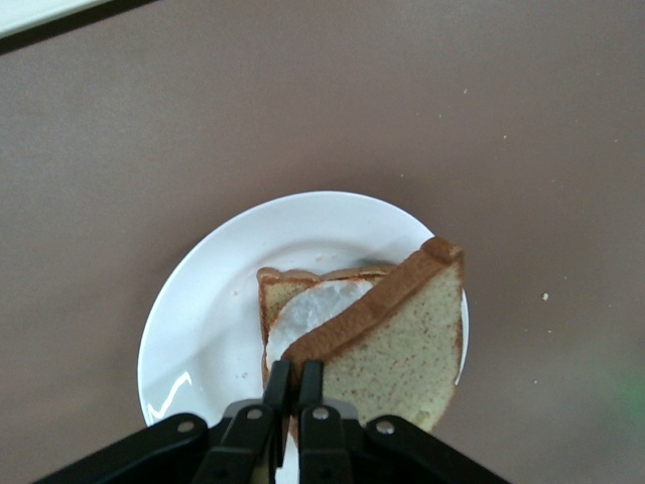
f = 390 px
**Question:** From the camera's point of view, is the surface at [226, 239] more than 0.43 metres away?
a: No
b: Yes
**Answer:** a: No

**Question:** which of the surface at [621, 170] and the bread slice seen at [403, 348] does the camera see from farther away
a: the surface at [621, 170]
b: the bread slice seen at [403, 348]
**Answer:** a: the surface at [621, 170]

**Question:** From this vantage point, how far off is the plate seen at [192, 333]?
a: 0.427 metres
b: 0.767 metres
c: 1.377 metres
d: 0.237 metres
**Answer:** d: 0.237 metres

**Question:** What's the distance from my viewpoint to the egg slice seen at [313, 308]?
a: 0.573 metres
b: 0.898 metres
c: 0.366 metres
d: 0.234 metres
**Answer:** d: 0.234 metres

